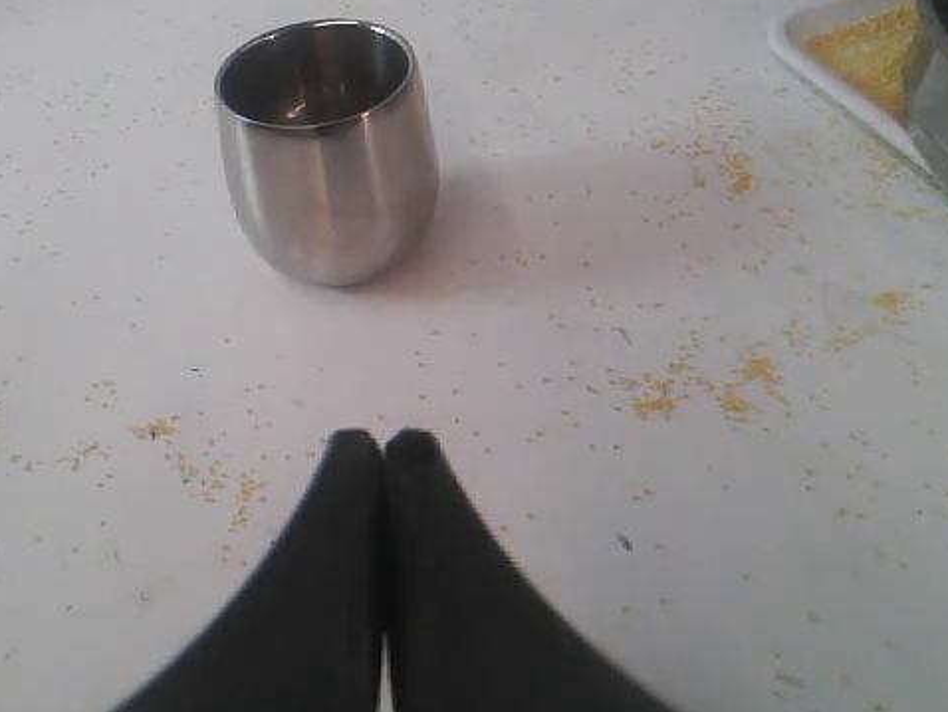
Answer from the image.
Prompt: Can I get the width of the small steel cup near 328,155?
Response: About 0.071 m

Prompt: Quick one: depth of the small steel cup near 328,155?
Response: About 0.306 m

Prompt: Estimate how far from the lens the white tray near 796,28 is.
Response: About 0.440 m

